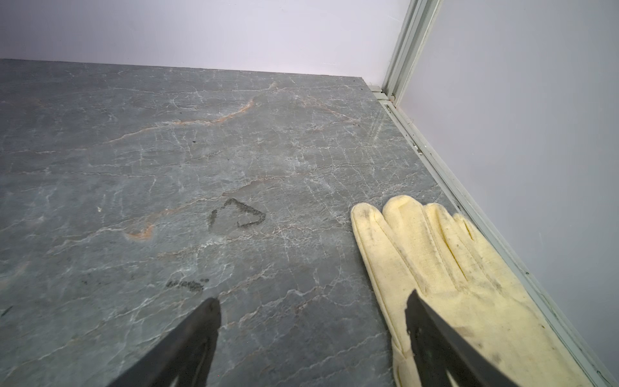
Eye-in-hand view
Input: Looking at the image, how far left or right of the fingertips is the pale yellow glove at <445, 268>? In centimetres, please. Use a full sentence.
Output: For the fingers to line up with the pale yellow glove at <445, 268>, the hand should shift 11.3 cm to the right.
Input: Quick check: fingertips to the pale yellow glove at <445, 268>, along the approach axis, how far? In centimetres, please. Use a full sentence.
Output: The forward offset of the pale yellow glove at <445, 268> from the gripper's fingertips along the approach axis is 7.1 cm.
